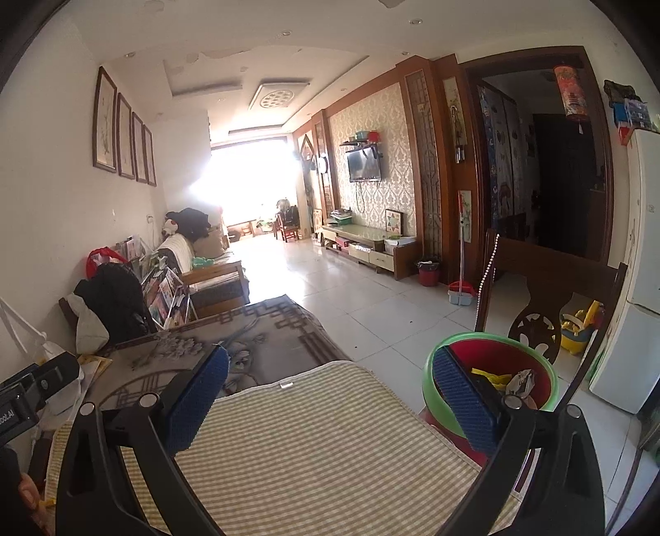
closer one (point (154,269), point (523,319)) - point (523,319)
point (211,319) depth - 74.3 cm
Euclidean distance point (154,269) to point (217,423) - 156.0 cm
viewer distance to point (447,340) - 42.1 cm
